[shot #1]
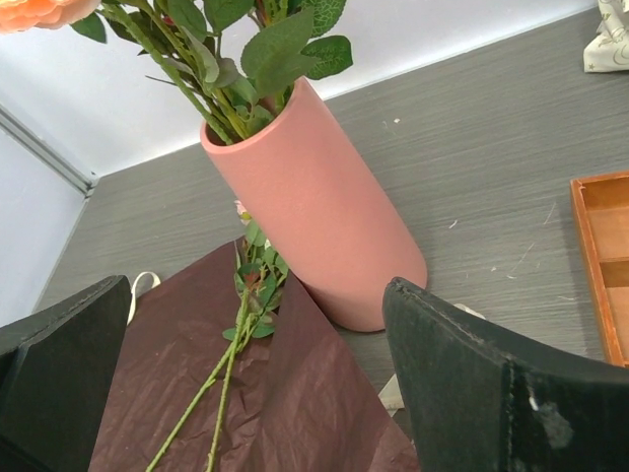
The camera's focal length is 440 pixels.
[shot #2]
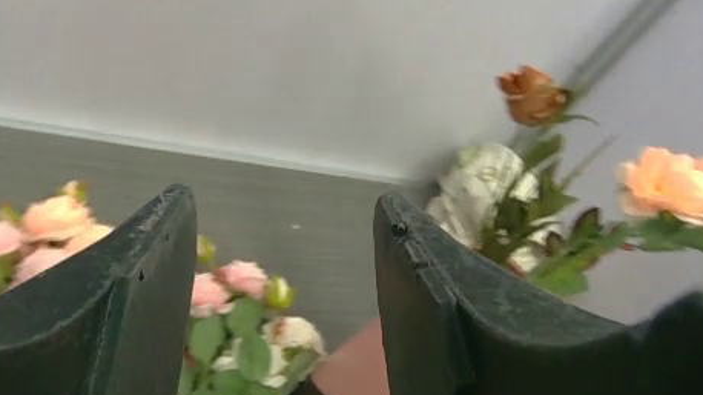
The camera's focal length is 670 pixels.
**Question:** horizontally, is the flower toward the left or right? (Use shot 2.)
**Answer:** right

